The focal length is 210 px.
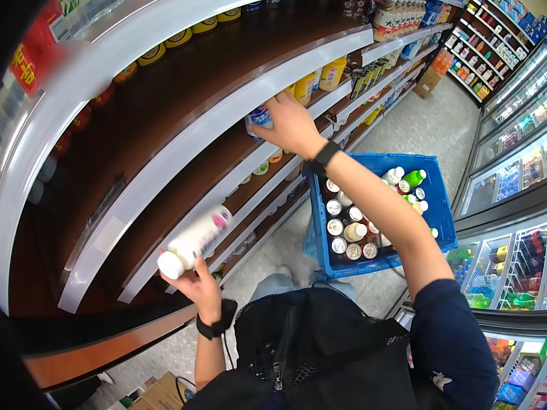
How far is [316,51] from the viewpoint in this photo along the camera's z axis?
0.962 feet

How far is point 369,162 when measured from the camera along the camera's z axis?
798 millimetres

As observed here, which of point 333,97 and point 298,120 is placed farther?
point 333,97

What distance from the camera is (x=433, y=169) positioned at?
2.348 feet

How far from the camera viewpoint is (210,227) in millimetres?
338

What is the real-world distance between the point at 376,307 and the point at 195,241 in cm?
139.2

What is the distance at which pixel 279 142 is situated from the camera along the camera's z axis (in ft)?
1.069

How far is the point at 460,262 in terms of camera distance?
96.7 centimetres

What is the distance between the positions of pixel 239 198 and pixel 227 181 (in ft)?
0.808

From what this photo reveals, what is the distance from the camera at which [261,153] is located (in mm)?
478

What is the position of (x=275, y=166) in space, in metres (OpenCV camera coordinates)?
(0.006, -0.130, 0.714)

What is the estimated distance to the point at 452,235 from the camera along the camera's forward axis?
0.634 meters

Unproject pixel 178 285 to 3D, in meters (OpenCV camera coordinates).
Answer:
(-0.149, 0.123, 0.286)

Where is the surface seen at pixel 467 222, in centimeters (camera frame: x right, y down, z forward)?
(133.2, 13.3, 98.8)

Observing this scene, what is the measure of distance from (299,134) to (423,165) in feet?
2.371

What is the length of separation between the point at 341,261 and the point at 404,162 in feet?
1.510

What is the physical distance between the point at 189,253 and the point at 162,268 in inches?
1.83

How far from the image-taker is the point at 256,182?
0.703 metres

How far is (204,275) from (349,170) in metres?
0.270
